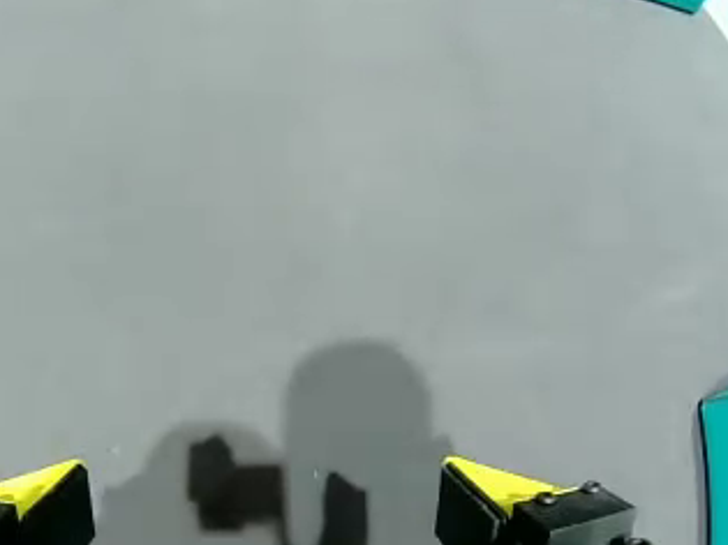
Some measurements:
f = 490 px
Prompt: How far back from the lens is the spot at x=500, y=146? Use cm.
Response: 30.8

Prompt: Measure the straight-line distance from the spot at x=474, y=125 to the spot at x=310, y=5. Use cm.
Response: 15.1

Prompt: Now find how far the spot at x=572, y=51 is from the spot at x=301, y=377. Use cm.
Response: 34.4

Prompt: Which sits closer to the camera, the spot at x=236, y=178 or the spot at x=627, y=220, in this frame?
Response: spot at x=236, y=178

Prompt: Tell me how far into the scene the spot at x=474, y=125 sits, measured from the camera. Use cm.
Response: 31.0

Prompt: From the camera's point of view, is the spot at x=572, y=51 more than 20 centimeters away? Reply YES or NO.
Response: YES

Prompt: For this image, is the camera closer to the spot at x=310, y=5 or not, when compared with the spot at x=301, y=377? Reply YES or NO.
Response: NO

